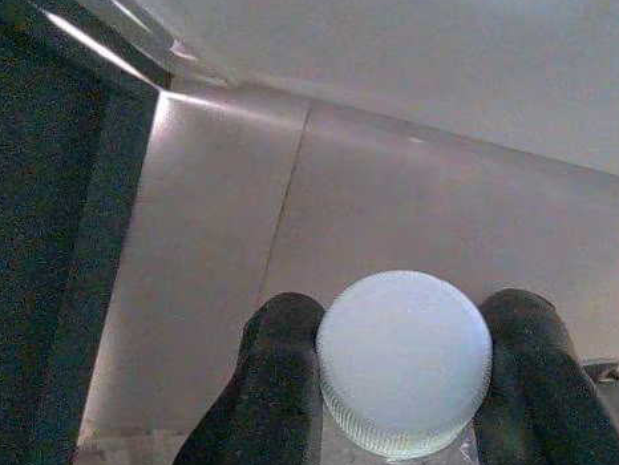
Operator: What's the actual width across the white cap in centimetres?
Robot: 2.7 cm
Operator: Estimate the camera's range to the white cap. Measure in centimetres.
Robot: 8.5 cm
